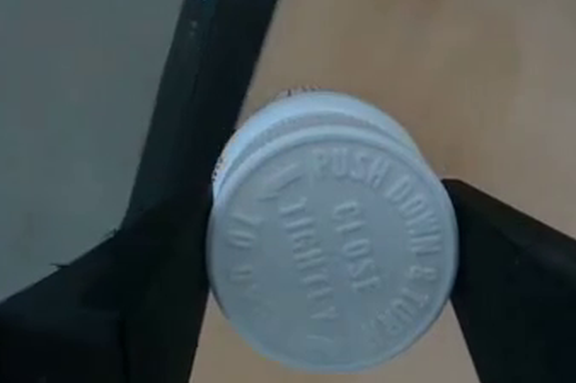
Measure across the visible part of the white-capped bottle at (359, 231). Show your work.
Real size ≈ 4.1 cm
Endpoints: (208, 231), (457, 231)
Size in the image = 457 - 208 = 249 px
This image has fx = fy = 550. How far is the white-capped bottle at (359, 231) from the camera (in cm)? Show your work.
Distance = focal length * real size / size in the image = 550 * 4.1 / 249 = 9.1 cm
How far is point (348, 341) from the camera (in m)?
0.096
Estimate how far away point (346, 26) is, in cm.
18.7
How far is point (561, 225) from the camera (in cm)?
17.5
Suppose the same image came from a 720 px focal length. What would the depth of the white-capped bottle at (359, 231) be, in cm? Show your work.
Distance = focal length * real size / size in the image = 720 * 4.1 / 249 = 11.9 cm
